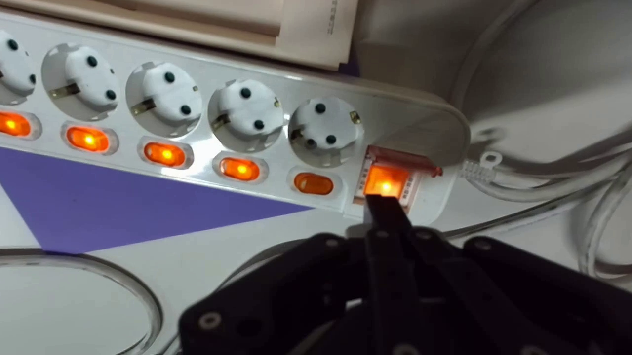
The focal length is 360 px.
The square main switch at <383, 178> sits 20 cm from the camera.
distance from the spot at pixel <545, 30> to the square main switch at <383, 178> is roughly 12 cm
The spot at pixel <224, 124> lies at roughly 20 cm from the camera.
Relative to the spot at pixel <172, 48>, the spot at pixel <545, 30> is further back by 3 cm.
In this image, the depth of the spot at pixel <206, 119> is roughly 19 cm.
